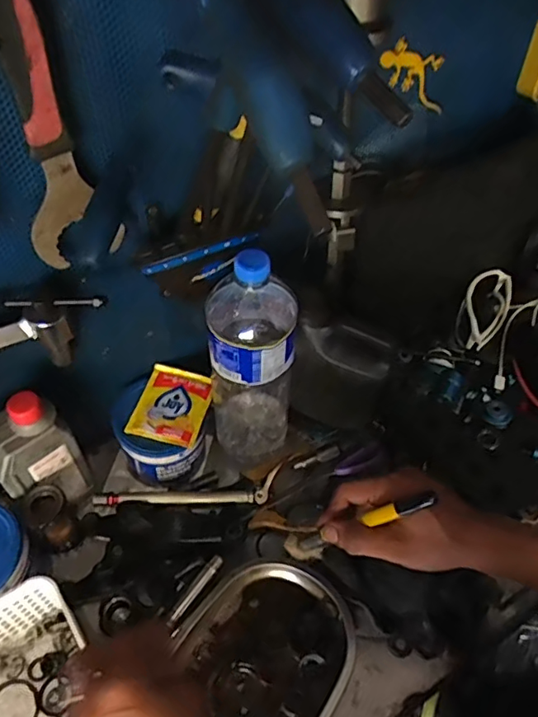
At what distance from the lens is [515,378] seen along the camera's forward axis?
687 millimetres

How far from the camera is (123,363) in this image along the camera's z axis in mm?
620

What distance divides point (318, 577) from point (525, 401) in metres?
0.34

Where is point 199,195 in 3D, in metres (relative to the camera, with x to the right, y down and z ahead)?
(-0.058, -0.135, 0.447)

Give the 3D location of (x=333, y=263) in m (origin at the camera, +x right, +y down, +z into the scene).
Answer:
(0.073, -0.108, 0.611)

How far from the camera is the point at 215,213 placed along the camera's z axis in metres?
0.47

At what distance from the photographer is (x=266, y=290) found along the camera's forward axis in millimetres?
552

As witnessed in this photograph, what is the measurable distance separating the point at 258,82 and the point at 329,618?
19.81 inches

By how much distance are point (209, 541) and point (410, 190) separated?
0.44 m

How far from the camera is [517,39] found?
620 millimetres

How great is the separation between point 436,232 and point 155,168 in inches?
14.17

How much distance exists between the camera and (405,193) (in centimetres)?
59.9

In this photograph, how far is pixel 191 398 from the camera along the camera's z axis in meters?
0.63

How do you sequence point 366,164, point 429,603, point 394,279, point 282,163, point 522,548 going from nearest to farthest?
point 282,163
point 522,548
point 429,603
point 366,164
point 394,279

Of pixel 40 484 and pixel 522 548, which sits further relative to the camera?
pixel 40 484

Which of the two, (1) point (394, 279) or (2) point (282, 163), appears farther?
(1) point (394, 279)

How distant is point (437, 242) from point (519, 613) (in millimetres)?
433

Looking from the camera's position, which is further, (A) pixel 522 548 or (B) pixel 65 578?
(B) pixel 65 578

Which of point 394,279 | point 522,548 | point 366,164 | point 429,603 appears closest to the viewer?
point 522,548

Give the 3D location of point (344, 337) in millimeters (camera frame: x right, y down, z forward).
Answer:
(79, -22, 566)

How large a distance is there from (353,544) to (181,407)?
25.8cm

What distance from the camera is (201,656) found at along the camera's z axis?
0.54 m

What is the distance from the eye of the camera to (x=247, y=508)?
2.075 feet
